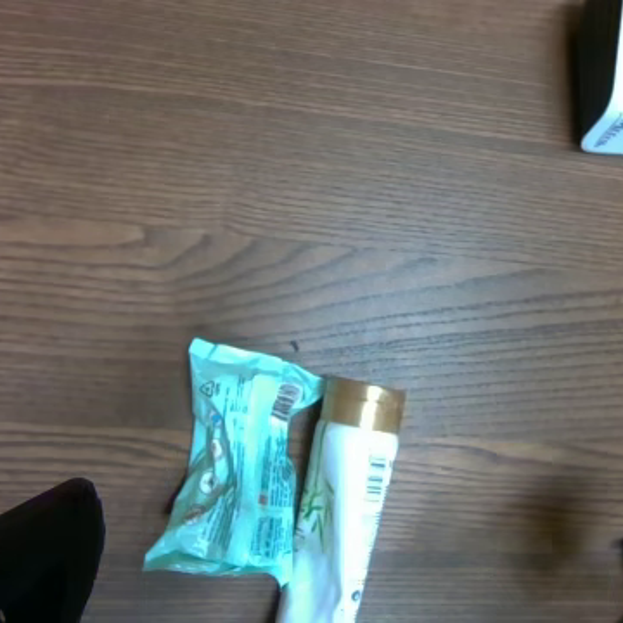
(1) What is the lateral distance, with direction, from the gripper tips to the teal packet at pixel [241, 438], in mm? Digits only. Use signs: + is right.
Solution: -81
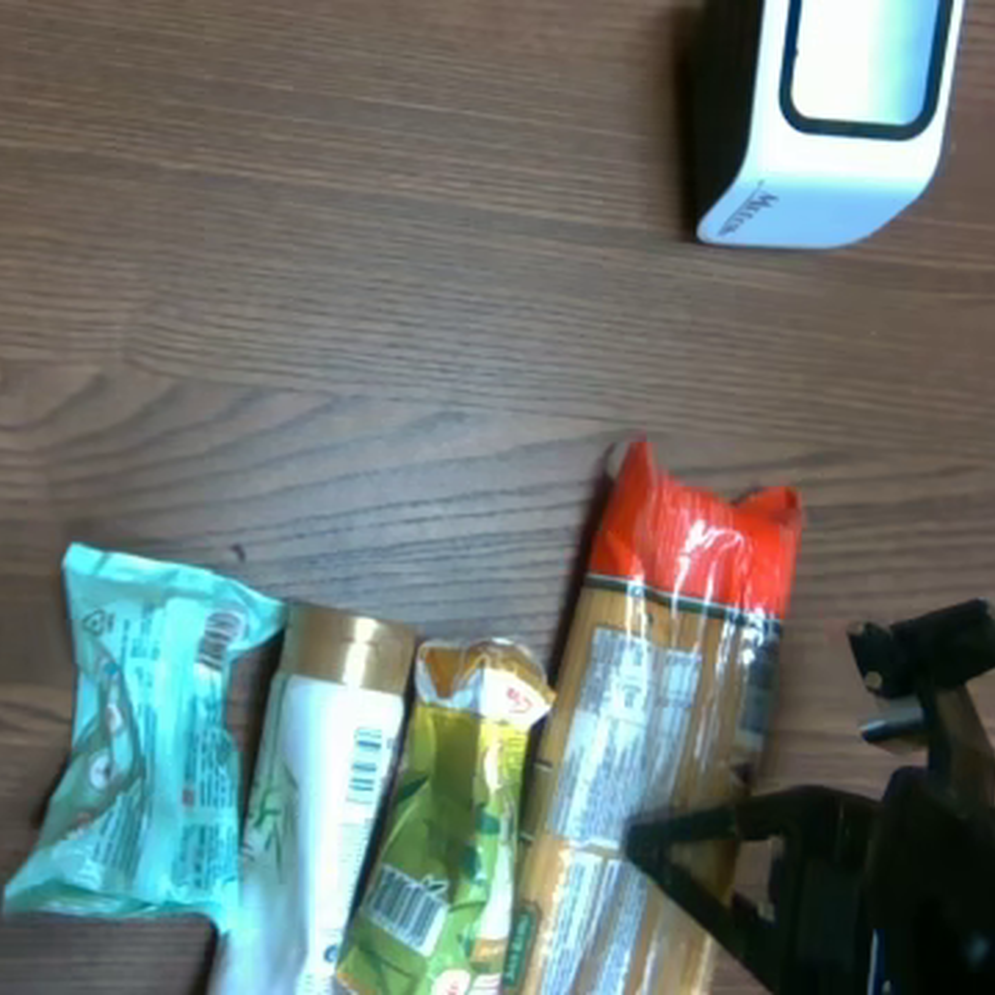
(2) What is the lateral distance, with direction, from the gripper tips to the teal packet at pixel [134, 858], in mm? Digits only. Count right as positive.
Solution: -20
